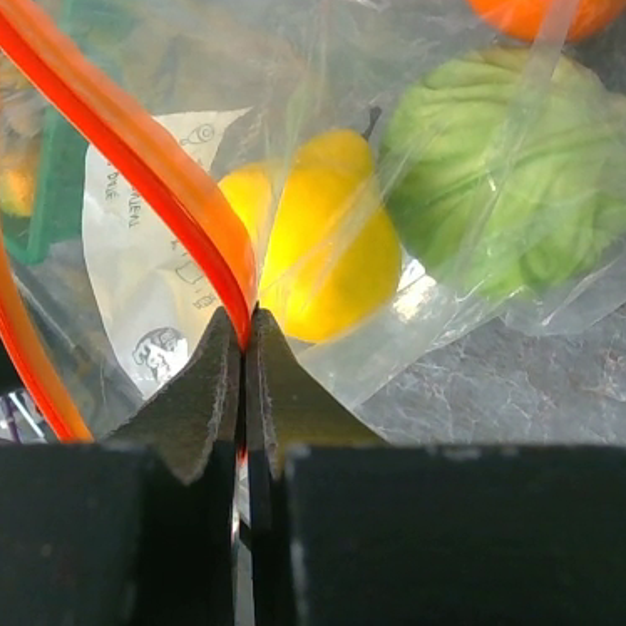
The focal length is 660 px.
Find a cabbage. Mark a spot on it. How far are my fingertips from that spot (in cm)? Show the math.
Where the fingertips would meet: pixel (245, 322), depth ≈ 14.9 cm
Cabbage: pixel (513, 179), depth ≈ 21.9 cm
Ahead = object depth - fingertip depth = 21.9 - 14.9 = 7.0 cm
Right of the fingertips ≈ 8.9 cm
Down from the fingertips ≈ -3.8 cm
Distance = sqrt(ahead^2 + right^2 + down^2) = sqrt(7.0^2 + 8.9^2 + (-3.8)^2) = 11.9 cm
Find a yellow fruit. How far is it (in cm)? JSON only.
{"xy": [333, 261], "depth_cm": 25.0}
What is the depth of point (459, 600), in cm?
3.0
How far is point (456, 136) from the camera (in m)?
0.230
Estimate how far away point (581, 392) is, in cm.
30.2
